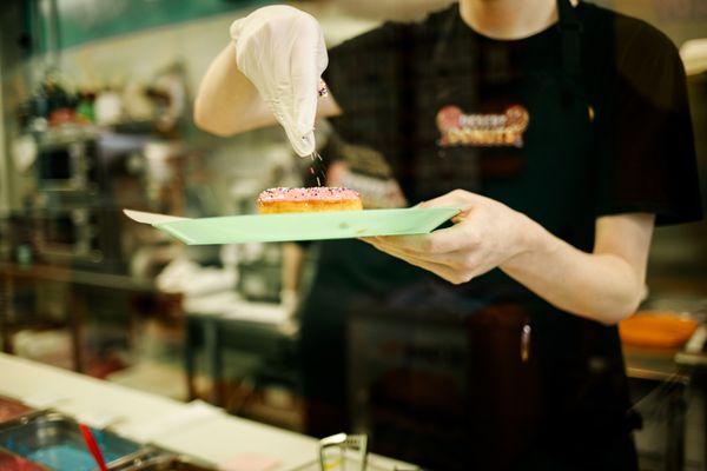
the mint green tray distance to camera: 81.6 cm
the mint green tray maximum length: 27.3 cm
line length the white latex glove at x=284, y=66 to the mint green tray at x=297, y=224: 15.7 cm
